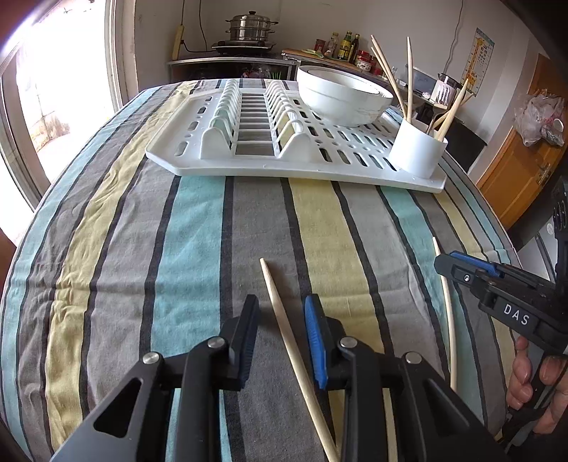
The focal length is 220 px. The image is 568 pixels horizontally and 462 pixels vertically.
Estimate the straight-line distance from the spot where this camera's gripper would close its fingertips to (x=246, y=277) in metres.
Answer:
0.026

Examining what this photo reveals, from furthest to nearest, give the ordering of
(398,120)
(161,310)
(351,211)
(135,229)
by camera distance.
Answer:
(398,120)
(351,211)
(135,229)
(161,310)

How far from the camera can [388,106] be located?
0.246 metres

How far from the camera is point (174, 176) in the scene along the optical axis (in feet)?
0.609

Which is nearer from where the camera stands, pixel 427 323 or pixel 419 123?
pixel 427 323

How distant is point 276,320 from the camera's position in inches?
4.89

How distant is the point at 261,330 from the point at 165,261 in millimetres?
79

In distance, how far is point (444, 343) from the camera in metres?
0.123

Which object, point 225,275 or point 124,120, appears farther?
point 124,120

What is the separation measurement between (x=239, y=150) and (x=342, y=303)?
0.177 meters

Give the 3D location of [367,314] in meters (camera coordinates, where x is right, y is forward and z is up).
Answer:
(0.059, 0.133, -0.047)

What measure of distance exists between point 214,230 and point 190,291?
0.050m

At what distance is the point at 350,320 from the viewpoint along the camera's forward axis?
130 millimetres

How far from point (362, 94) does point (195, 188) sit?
0.767 feet

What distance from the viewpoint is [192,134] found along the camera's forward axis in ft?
0.718

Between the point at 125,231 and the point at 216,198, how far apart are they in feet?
0.271

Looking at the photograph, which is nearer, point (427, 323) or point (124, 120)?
point (427, 323)

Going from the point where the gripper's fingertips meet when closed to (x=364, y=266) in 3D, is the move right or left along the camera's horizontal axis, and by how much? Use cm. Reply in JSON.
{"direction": "right", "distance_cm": 6.3}

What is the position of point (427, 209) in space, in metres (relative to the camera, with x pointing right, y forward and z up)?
(0.172, 0.213, 0.041)

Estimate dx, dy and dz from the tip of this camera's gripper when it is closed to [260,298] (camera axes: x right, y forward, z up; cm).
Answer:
(-1.2, 0.1, 0.2)

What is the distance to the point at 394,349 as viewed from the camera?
120 millimetres

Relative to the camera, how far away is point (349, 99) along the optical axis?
228 millimetres

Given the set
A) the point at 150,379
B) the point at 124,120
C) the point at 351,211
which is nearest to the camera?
the point at 150,379

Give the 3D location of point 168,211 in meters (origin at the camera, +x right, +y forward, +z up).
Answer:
(-0.091, 0.160, 0.027)

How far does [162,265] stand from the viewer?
0.436 ft

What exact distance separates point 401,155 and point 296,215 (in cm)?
17.7

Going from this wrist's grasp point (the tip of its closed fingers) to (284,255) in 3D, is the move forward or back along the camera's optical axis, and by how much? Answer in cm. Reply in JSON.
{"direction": "forward", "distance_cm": 2.1}
